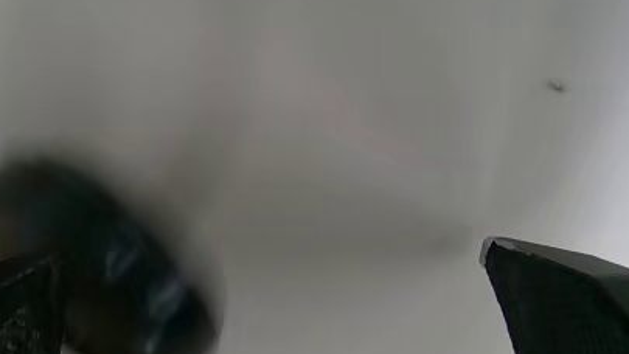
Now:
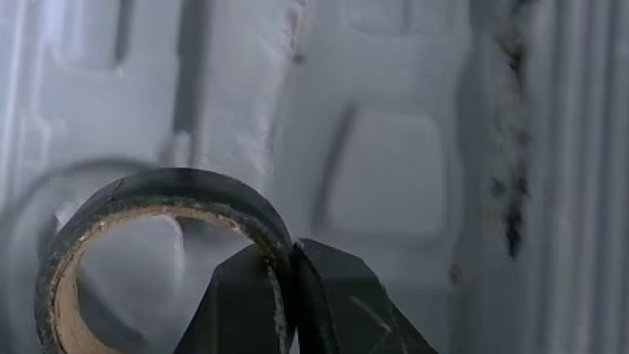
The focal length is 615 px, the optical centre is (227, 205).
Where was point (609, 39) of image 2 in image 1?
out of view
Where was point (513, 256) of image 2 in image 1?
out of view
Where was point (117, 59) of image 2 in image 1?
out of view
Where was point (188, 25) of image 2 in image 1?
out of view
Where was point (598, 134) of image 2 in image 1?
out of view
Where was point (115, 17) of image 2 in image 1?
out of view
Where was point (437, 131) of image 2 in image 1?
out of view
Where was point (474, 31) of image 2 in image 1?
out of view
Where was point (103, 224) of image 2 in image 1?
moved
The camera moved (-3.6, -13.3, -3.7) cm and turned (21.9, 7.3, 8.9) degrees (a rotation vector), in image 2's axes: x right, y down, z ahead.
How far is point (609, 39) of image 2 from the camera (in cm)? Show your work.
Same point in image 1: out of view, so can't triangulate
Estimated depth ≈ 12.9 cm
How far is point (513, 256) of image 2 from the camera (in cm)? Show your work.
Same point in image 1: out of view, so can't triangulate
Estimated depth ≈ 12.7 cm
